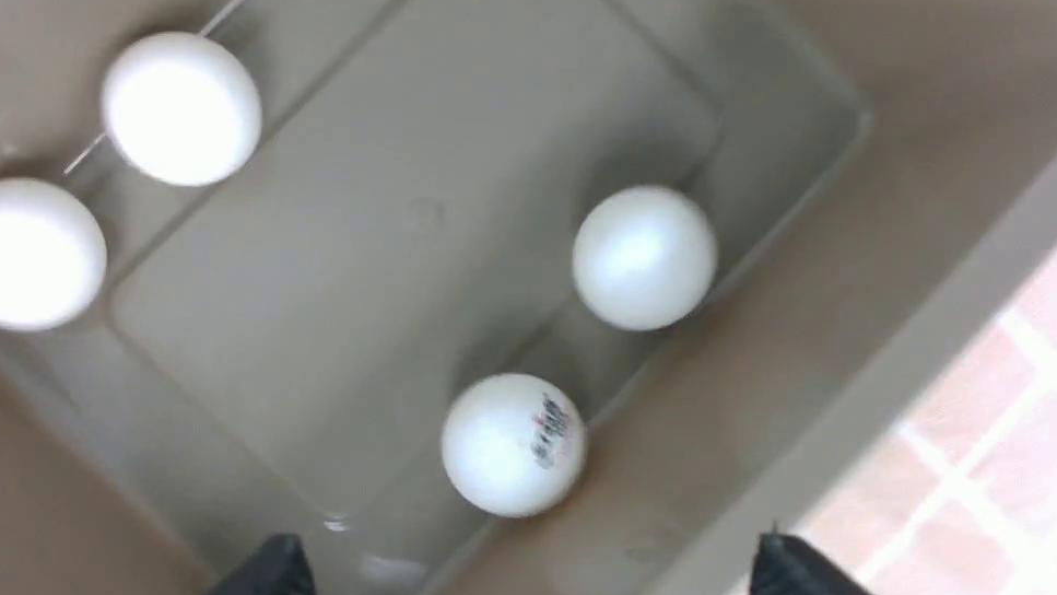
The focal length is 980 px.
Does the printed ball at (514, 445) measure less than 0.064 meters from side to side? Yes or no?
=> Yes
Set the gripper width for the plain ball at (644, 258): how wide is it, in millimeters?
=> 40 millimeters
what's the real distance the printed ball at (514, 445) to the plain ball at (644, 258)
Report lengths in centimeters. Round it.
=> 6 centimeters
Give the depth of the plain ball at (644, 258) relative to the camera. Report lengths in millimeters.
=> 265 millimeters
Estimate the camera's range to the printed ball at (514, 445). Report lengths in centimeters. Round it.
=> 26 centimeters
